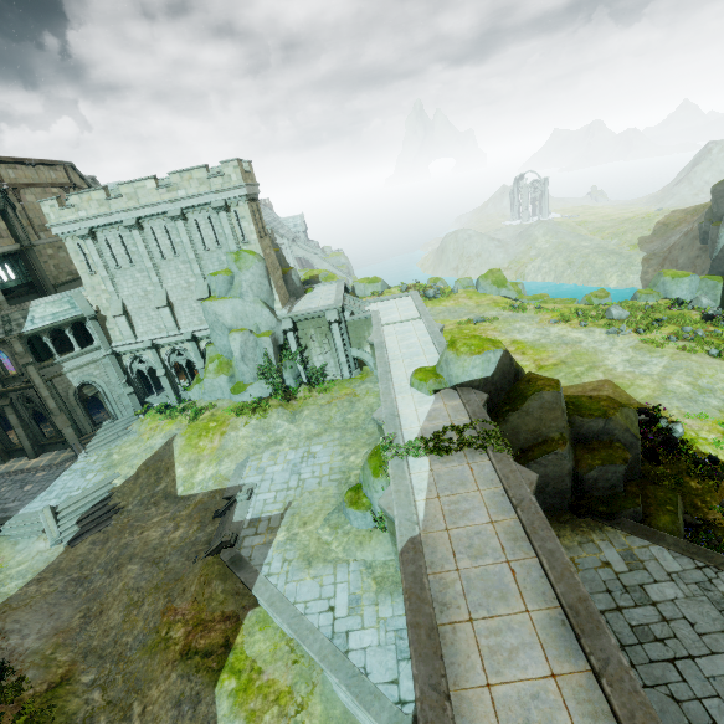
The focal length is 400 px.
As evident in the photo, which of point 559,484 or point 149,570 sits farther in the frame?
point 149,570

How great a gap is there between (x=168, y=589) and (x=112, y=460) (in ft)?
43.8

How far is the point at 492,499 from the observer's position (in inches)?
480

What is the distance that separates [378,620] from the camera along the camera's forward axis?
14502 mm

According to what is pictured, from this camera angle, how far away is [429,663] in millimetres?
8382

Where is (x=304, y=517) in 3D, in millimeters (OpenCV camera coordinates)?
(-2792, 7624, 19748)

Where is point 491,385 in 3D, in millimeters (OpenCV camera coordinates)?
(5848, 1057, 17855)

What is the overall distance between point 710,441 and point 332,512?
18.7 meters

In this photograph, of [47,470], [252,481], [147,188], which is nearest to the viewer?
[252,481]

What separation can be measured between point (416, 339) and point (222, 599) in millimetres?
16632

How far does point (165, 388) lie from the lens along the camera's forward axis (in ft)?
106

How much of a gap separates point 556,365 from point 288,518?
20332 millimetres

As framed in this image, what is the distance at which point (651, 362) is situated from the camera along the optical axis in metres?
25.6

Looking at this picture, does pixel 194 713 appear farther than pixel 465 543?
Yes

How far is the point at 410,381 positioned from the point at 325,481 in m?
7.36

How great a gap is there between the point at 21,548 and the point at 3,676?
349 inches

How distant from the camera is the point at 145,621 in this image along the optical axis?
58.2 feet

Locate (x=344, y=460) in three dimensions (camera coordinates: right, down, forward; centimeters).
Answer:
(-99, 567, 2315)

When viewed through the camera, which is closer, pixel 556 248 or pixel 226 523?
pixel 226 523

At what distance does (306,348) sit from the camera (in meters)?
31.4

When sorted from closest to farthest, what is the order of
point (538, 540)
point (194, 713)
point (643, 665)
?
point (538, 540), point (643, 665), point (194, 713)

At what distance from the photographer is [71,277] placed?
33.9 meters

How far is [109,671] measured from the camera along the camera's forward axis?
54.0 feet
